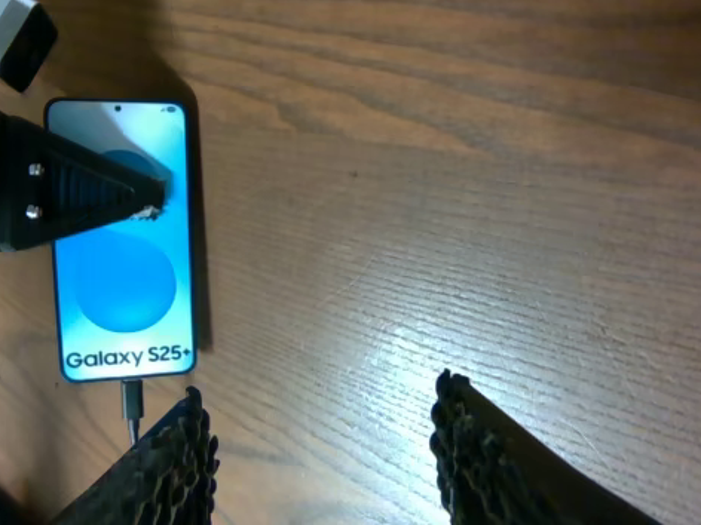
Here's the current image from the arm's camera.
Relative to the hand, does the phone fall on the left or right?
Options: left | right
left
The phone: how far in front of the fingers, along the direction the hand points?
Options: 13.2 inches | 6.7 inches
6.7 inches
